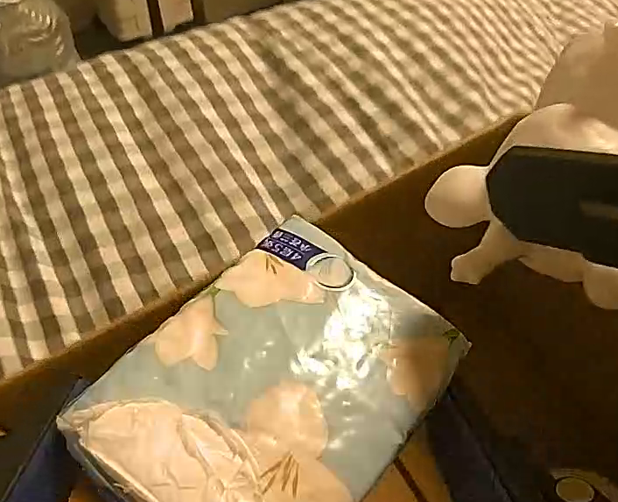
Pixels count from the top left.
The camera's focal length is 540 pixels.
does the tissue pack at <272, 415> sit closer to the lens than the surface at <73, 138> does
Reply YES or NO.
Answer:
YES.
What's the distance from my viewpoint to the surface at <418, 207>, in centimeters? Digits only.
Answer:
18.3
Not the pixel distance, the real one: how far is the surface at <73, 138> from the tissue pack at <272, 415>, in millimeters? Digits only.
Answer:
275
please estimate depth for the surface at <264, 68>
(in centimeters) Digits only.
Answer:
36.0
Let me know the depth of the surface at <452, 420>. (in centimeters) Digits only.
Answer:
9.9
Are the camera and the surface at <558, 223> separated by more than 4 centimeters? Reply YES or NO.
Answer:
YES.
